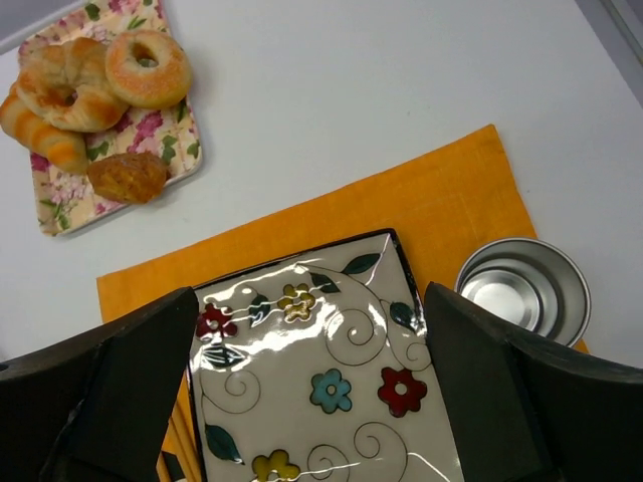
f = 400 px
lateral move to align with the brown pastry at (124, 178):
191 mm to the left
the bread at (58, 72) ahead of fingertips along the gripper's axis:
330 mm
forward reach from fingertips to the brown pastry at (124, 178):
220 mm
